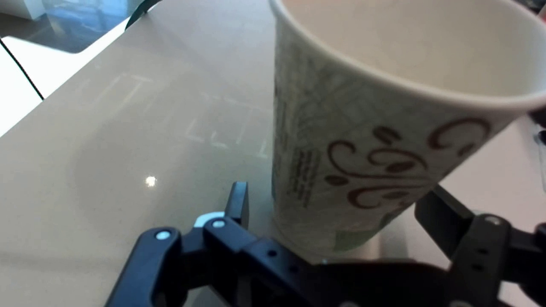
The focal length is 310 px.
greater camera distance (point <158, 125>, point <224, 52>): point <224, 52>
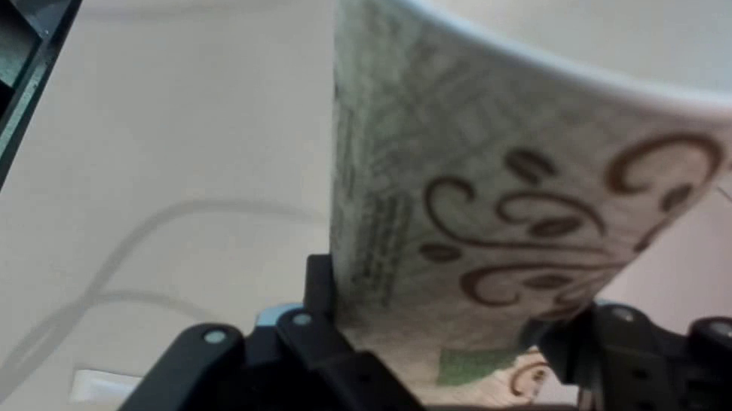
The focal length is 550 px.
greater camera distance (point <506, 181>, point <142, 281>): point <142, 281>
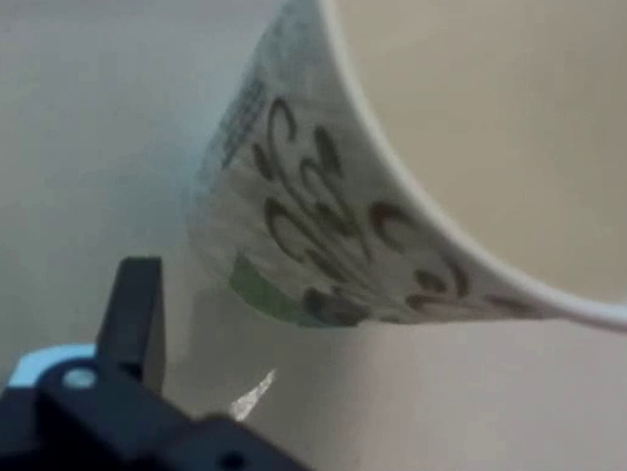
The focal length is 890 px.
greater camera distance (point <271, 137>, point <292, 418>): point <292, 418>
